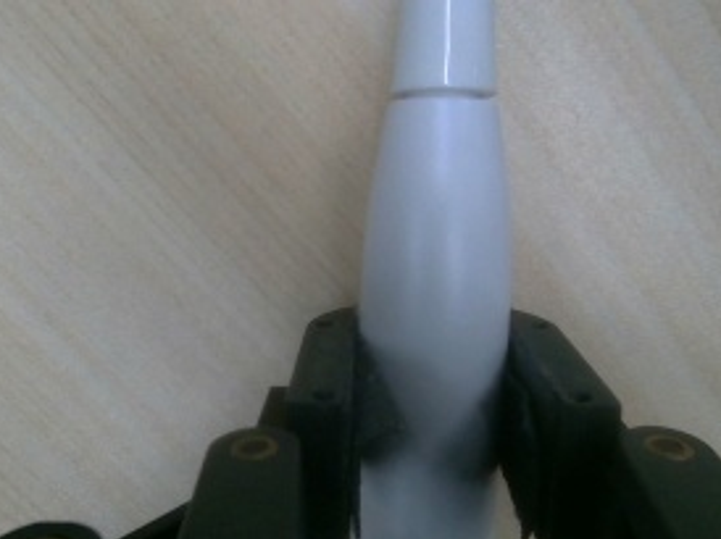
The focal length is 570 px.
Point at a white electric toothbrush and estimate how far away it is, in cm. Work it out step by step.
Location: (435, 264)
Edges: (358, 312), (508, 319)
Size in pixels = √((508 - 358)² + (319 - 312)²) = 150 px
Actual size ≈ 2.3 cm
Depth = focal length · actual size / size in pixels = 570 · 2.3 / 150 = 8.7 cm
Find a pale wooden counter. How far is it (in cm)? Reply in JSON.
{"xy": [14, 198], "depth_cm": 10.5}
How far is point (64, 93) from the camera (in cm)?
10.0
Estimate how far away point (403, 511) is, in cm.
9.2
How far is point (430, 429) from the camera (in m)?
0.09
